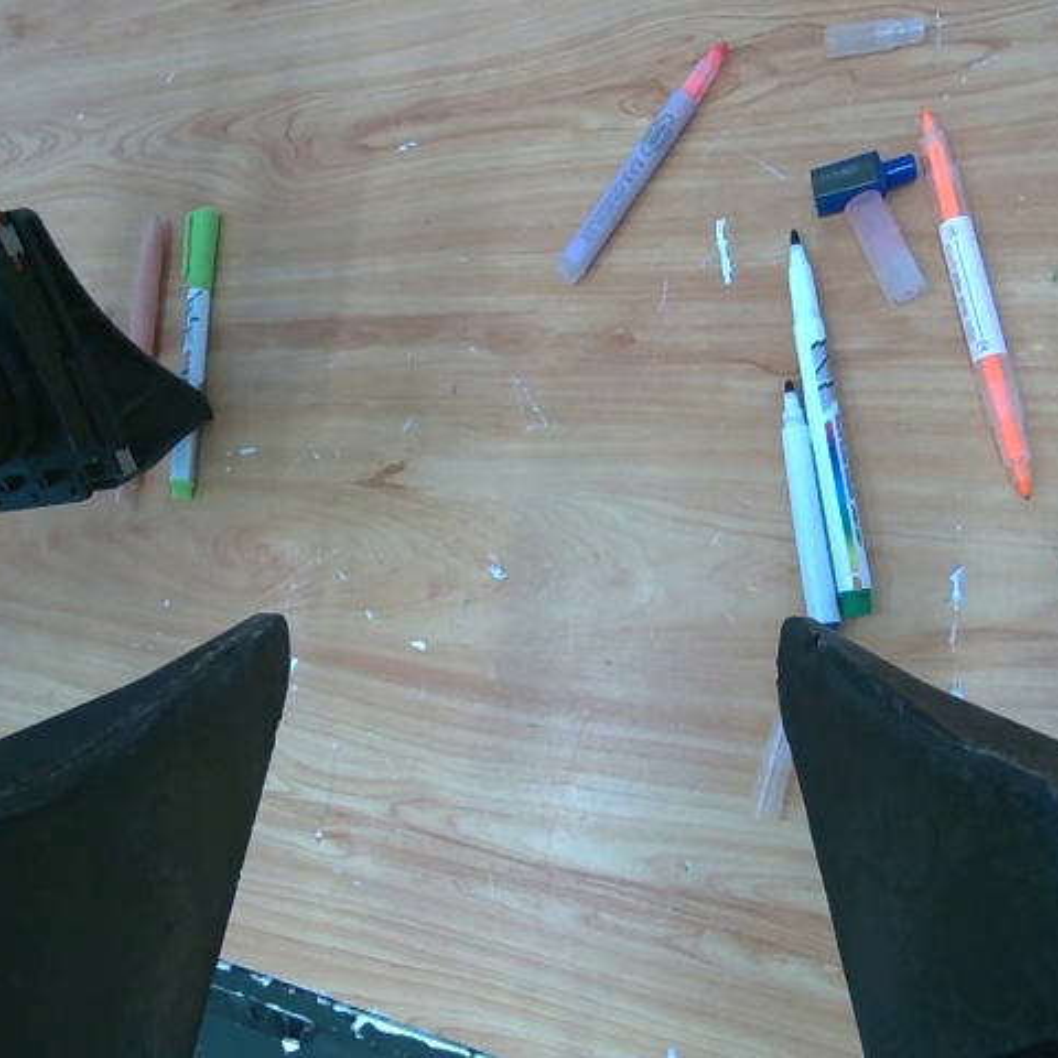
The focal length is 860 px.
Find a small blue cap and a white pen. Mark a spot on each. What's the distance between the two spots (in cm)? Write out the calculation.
Small blue cap: at (840, 181), depth ~ 28.9 cm
White pen: at (812, 336), depth ~ 28.6 cm
Gap across the image ~ 5.4 cm
Depth gap = 28.9 - 28.6 = 0.3 cm
Straight-line distance = sqrt(gap across the image**2 + depth gap**2) = sqrt(5.4**2 + 0.3**2) = 5.4 cm
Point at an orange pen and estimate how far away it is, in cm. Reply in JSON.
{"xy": [1001, 402], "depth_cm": 26.2}
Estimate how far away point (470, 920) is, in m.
0.308
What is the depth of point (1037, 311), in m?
0.269
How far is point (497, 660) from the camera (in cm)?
32.1
